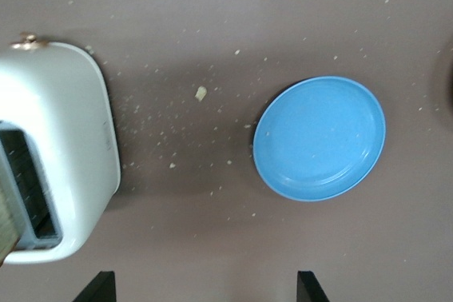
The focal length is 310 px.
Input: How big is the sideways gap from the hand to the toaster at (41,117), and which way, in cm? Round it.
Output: The lateral offset of the toaster at (41,117) from the gripper fingertips is 16 centimetres to the left.
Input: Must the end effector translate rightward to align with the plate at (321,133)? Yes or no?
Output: yes
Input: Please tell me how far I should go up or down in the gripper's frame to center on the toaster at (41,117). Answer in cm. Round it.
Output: The gripper's vertical error to the toaster at (41,117), expressed in its own frame, is 9 centimetres up.
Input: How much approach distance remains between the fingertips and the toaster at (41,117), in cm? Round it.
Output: Only counting the approach direction, the toaster at (41,117) is forward of the fingertip plane by 12 centimetres.
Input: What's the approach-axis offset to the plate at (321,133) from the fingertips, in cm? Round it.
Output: The approach depth from the fingertips to the plate at (321,133) is about 31 centimetres.
